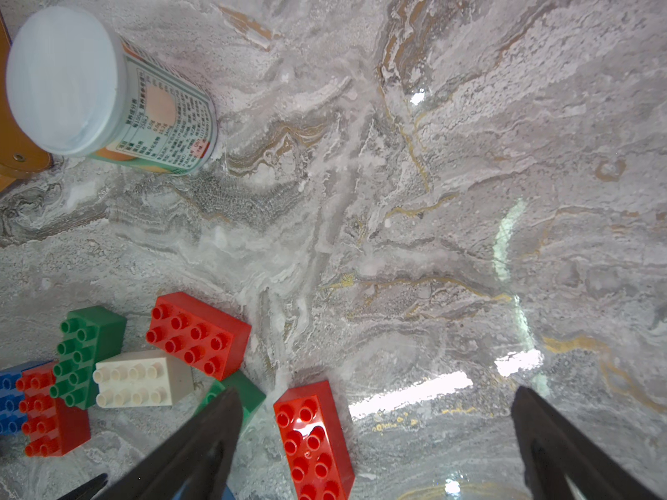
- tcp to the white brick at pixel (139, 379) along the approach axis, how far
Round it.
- 0.07 metres
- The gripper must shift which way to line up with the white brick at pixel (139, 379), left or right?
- left
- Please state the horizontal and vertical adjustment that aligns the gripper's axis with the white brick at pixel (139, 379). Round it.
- left 0.16 metres, down 0.08 metres
